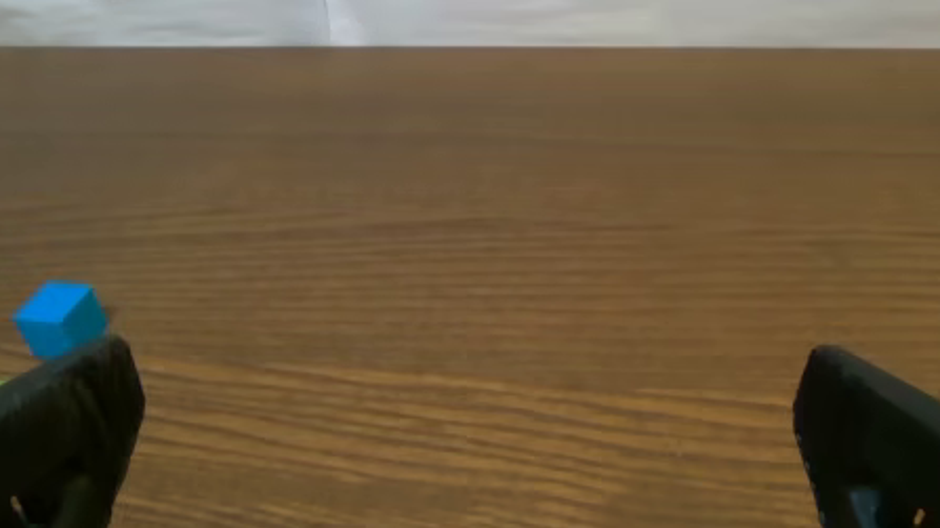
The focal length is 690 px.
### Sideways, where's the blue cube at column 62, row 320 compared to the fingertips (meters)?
0.198 m left

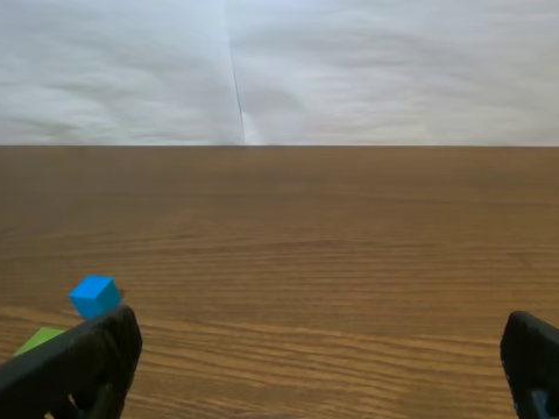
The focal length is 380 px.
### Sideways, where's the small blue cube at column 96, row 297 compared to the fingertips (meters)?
0.198 m left

